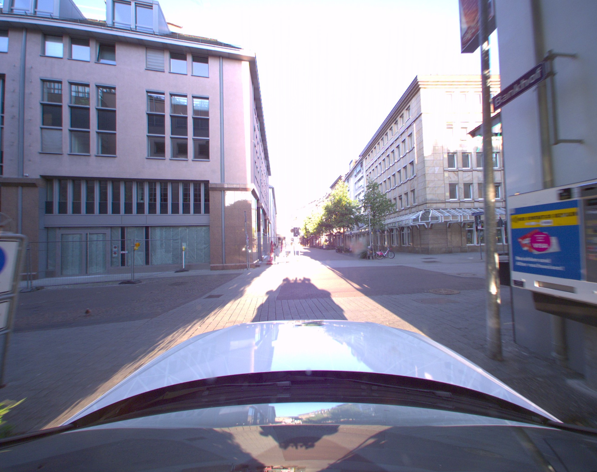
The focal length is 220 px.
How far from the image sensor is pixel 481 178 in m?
2.78

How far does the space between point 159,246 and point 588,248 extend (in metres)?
16.6

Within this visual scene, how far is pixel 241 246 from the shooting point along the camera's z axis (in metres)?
14.5

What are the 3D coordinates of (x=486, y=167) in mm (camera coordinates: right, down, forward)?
(2276, -816, 2768)

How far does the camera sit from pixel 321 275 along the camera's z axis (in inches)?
427

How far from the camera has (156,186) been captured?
1631 centimetres

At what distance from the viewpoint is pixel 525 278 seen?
240 cm

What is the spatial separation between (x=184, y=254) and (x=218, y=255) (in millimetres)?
2031

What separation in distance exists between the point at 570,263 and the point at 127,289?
11.8 meters

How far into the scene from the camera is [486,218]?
108 inches

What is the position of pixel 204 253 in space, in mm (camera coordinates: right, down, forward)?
(-6388, 1207, 14490)

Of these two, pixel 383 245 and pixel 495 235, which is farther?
pixel 383 245

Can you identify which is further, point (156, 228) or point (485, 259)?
point (156, 228)

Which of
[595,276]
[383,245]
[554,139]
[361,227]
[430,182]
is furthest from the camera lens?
[361,227]

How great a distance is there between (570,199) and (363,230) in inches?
1405

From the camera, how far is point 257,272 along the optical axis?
12.3 m

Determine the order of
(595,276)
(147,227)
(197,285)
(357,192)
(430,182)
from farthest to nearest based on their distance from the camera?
(357,192) → (430,182) → (147,227) → (197,285) → (595,276)

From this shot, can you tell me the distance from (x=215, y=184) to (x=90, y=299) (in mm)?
8708

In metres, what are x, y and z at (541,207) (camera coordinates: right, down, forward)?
(2.39, -0.27, 2.23)

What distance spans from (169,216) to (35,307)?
8059 millimetres

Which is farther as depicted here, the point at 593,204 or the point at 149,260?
the point at 149,260

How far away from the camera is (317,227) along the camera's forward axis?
60.9m

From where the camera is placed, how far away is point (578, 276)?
1.95 metres
